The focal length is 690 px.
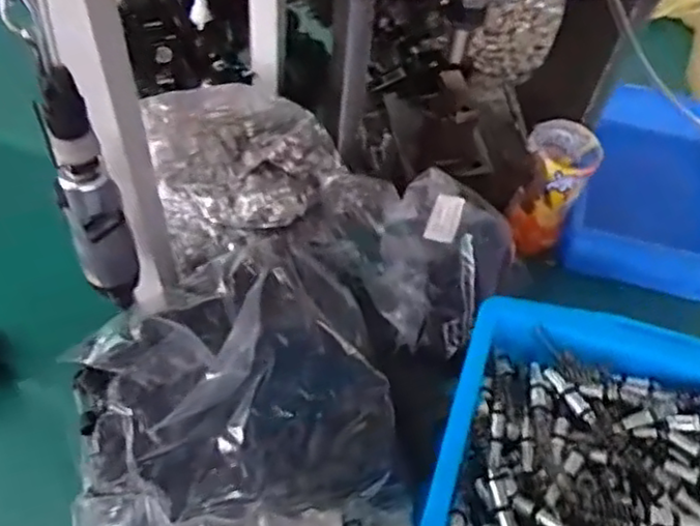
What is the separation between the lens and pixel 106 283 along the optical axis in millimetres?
526

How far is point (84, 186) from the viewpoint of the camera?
0.43 metres

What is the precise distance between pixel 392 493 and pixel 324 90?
19.34 inches

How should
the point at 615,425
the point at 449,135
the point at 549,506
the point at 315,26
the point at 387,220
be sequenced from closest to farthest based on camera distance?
the point at 549,506, the point at 615,425, the point at 387,220, the point at 449,135, the point at 315,26

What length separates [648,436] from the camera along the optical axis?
485mm

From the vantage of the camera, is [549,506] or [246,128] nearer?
[549,506]

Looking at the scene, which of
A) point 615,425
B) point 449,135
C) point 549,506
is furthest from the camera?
point 449,135

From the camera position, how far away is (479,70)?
895mm

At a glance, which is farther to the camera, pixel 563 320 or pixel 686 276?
pixel 686 276

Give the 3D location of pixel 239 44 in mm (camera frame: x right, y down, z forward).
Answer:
(-130, -257, 815)

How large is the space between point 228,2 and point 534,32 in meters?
0.41

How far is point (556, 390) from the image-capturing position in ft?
1.64

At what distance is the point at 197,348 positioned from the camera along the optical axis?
559 mm

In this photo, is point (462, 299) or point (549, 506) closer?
point (549, 506)

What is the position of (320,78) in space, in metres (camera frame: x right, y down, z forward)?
(-0.036, -0.226, 0.848)

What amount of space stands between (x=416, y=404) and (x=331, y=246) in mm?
174

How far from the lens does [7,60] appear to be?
1.15 meters

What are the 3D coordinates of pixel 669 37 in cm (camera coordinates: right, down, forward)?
(45.9, -32.4, 99.7)

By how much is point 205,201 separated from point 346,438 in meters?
0.27

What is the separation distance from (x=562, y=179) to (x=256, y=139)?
29.4 cm

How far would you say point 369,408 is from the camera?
1.882 feet

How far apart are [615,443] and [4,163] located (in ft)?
2.33

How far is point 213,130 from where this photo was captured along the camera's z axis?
649 mm
